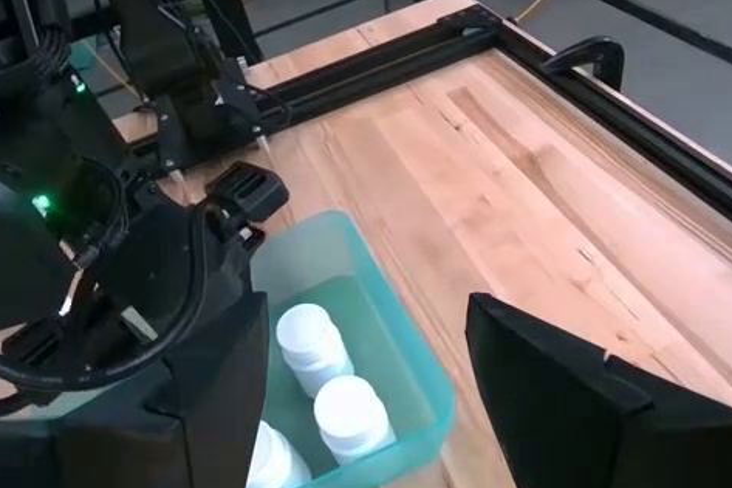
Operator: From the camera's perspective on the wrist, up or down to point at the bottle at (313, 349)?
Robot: down
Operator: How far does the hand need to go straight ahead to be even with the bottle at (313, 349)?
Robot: around 6.5 in
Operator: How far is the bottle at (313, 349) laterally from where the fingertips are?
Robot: 0.8 in left
